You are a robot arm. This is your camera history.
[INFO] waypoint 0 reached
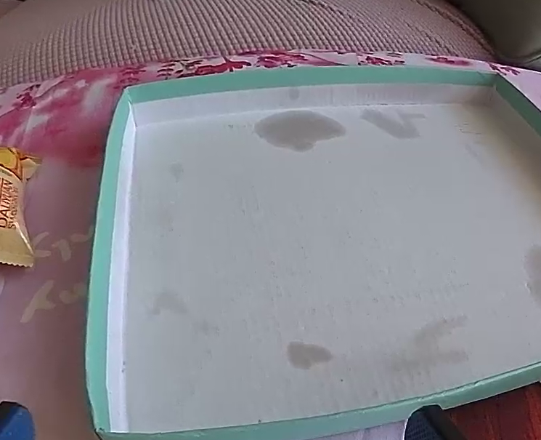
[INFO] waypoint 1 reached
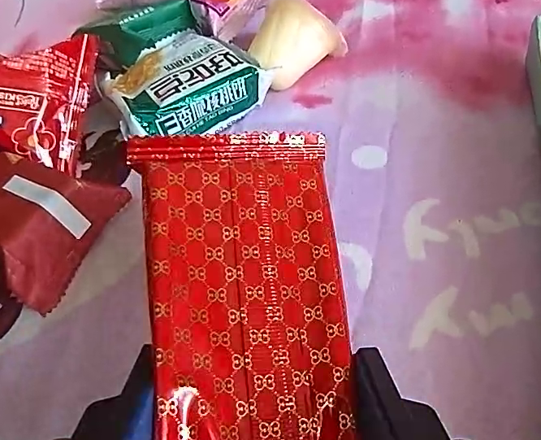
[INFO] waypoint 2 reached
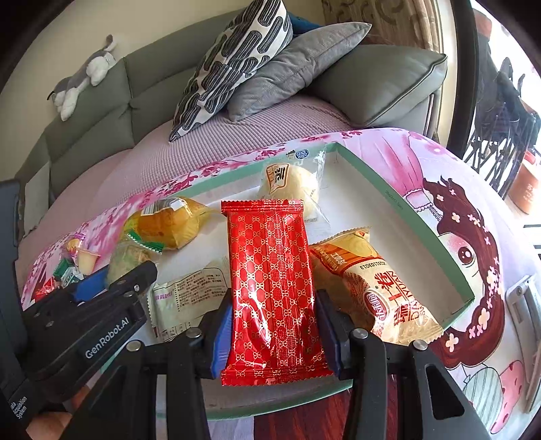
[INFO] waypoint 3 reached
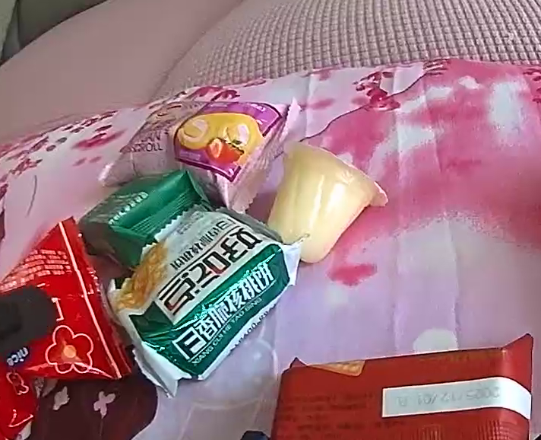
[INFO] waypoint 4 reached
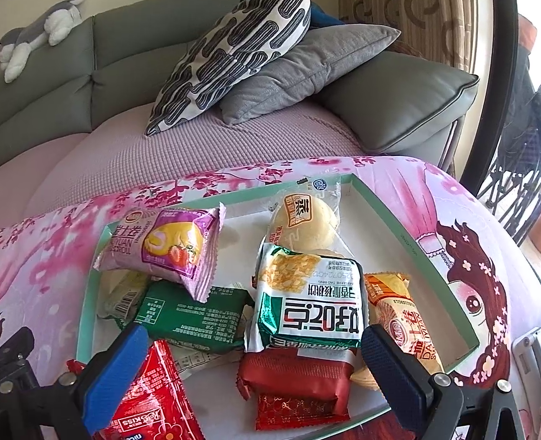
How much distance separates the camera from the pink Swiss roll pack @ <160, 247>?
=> 14.6 centimetres
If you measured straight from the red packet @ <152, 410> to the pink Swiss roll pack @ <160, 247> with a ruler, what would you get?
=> 9.9 centimetres
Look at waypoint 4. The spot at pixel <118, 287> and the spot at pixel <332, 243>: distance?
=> 18.4 centimetres
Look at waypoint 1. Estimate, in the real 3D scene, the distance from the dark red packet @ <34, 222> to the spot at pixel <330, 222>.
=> 11.0 centimetres
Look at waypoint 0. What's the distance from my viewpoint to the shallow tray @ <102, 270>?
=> 17.4 centimetres
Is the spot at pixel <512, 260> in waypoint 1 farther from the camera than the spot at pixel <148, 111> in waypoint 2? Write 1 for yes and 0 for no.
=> 0
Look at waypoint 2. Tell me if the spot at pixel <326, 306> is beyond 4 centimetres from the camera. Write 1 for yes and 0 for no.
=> 1
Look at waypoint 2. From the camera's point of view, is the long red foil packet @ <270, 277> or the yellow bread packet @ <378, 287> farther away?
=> The long red foil packet
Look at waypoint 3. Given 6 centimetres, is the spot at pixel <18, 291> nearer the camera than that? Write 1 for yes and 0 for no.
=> 0
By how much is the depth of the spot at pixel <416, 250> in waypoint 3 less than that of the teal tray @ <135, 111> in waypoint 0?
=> 11.6 centimetres
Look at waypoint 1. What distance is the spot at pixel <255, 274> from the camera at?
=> 11.8 centimetres
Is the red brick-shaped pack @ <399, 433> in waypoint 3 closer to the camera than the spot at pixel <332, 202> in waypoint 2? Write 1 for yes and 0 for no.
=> 1
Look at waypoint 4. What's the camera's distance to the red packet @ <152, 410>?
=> 10.3 centimetres
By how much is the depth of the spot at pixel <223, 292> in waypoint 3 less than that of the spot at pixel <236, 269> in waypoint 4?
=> 7.2 centimetres
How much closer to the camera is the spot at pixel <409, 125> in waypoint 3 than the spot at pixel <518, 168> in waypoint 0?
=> 4.8 centimetres
